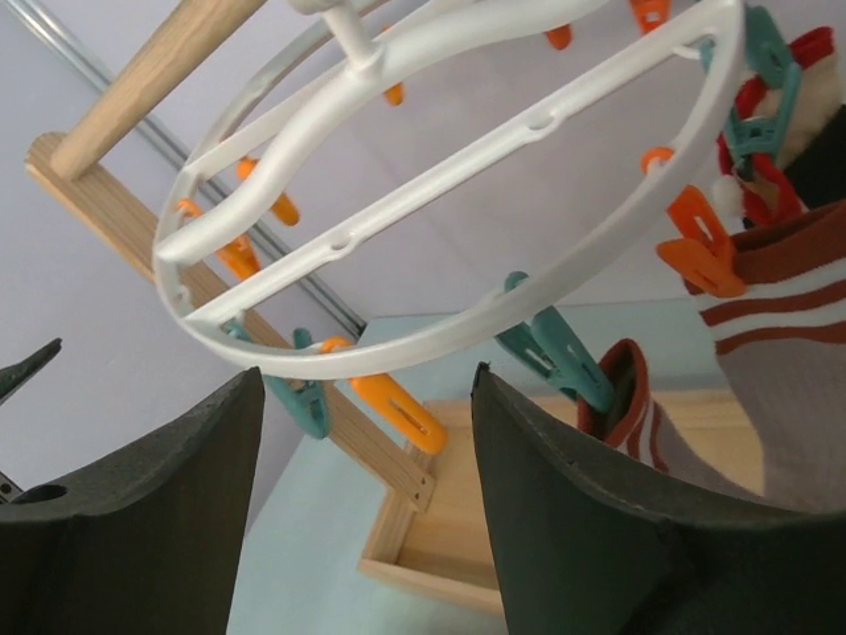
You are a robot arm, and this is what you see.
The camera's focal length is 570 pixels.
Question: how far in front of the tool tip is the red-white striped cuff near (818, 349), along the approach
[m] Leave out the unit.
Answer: 0.058

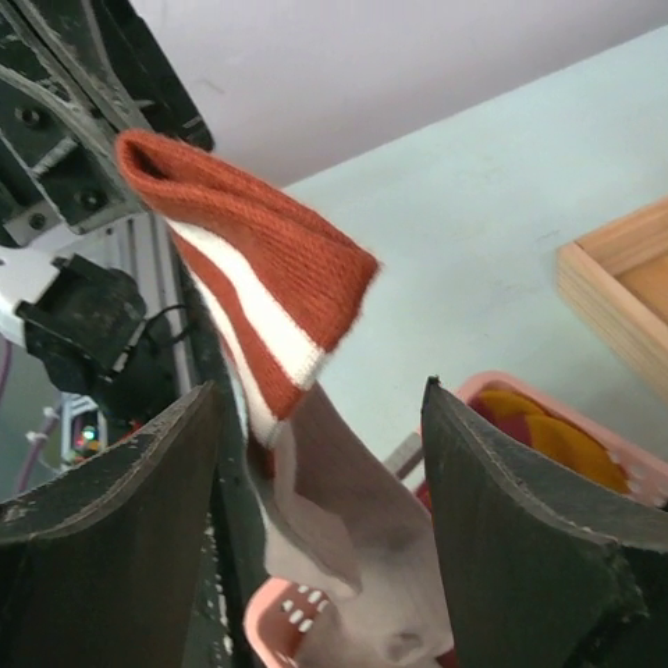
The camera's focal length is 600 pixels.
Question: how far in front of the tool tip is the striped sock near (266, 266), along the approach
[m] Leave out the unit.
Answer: 0.005

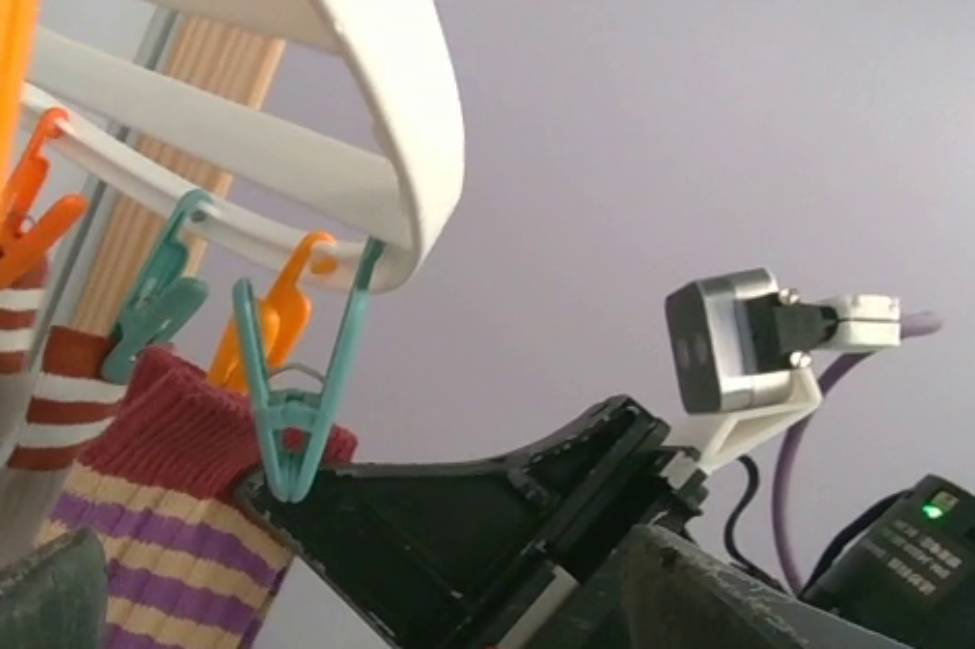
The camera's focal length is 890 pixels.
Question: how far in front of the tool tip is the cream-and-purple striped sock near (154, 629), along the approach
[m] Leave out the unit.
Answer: 0.055

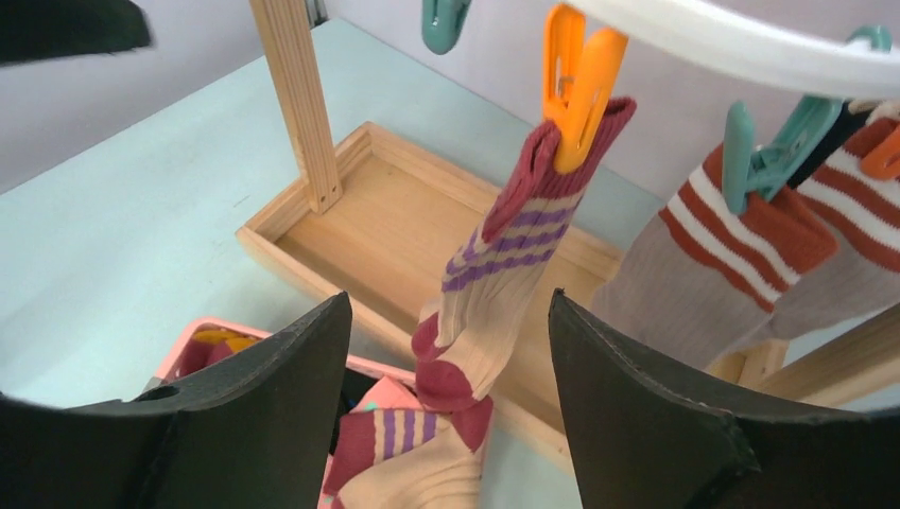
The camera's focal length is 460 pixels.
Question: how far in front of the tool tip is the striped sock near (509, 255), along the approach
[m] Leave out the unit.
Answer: 0.058

